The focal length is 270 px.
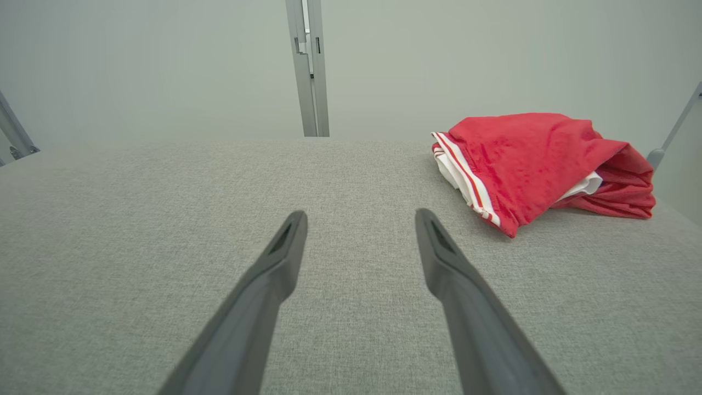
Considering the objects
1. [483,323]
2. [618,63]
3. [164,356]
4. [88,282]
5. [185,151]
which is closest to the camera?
[483,323]

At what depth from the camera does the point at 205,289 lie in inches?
8.44

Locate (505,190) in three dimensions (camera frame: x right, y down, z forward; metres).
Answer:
(0.149, -0.006, 0.255)

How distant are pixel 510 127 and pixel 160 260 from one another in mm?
378

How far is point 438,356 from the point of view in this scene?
175 millimetres

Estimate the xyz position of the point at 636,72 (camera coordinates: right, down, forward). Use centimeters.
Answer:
(72.7, -31.3, 64.1)

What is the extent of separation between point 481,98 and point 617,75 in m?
0.338

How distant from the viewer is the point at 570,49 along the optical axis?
63.0 cm

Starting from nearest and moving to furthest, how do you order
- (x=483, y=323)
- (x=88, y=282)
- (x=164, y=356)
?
(x=483, y=323)
(x=164, y=356)
(x=88, y=282)

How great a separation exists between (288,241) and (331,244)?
0.162 meters

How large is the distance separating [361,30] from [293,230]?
69.1 cm

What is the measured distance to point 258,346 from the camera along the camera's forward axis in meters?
0.065

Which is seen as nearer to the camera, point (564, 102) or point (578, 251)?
point (578, 251)

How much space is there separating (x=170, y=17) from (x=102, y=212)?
2.013 ft

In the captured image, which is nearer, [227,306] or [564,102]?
[227,306]

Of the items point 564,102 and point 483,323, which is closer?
point 483,323

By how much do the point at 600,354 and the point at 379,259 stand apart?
0.163 m

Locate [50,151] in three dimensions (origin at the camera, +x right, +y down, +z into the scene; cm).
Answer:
(-55.9, -8.4, 48.2)

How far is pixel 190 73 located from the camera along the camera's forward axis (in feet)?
2.411

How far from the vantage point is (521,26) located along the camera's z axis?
614 mm

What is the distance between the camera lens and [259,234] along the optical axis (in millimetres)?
261

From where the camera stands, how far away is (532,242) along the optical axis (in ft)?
0.816

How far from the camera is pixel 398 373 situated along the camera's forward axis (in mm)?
169
